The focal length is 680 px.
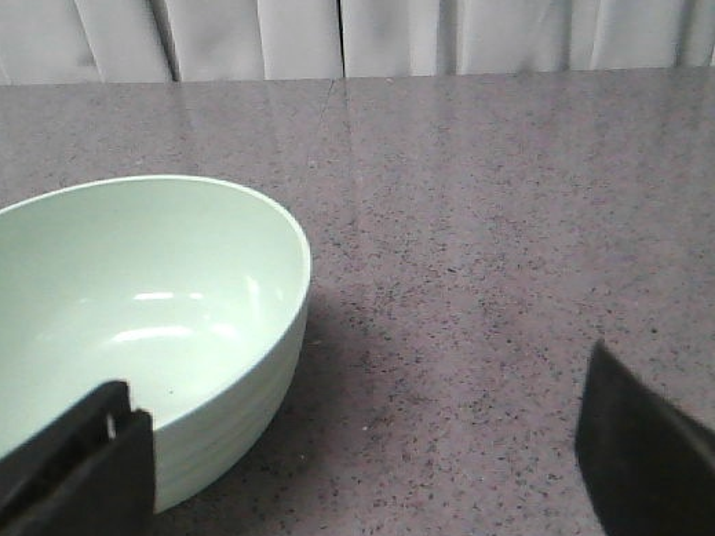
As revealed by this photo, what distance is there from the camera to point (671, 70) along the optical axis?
710 millimetres

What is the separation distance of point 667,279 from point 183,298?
11.84 inches

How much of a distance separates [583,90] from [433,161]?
0.692 ft

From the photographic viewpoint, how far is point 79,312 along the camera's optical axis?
1.273 feet

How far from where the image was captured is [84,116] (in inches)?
27.80

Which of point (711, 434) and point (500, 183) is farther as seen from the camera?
point (500, 183)

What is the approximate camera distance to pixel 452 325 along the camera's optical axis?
0.414 metres

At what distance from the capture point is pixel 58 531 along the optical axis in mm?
86

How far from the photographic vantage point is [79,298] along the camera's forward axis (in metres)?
0.388

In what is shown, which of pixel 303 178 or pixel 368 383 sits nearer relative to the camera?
pixel 368 383

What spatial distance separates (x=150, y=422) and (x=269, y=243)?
242mm

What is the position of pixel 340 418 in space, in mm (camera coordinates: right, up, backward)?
(-9, -79, -360)

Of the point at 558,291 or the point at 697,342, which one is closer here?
the point at 697,342

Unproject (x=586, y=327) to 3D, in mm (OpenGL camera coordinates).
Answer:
(135, -35, -406)

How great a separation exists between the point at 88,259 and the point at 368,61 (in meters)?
0.451

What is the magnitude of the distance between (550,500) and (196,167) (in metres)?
0.414

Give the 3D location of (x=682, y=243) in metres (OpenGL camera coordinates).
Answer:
(0.220, 0.017, -0.466)

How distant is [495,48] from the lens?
2.361ft

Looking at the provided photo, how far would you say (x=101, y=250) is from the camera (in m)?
0.389

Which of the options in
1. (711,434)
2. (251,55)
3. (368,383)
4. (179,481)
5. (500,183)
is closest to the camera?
(711,434)

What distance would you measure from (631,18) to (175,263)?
21.43 inches

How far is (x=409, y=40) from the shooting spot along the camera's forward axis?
28.58 inches

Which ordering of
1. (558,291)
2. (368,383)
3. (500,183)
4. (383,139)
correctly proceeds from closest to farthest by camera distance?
(368,383)
(558,291)
(500,183)
(383,139)
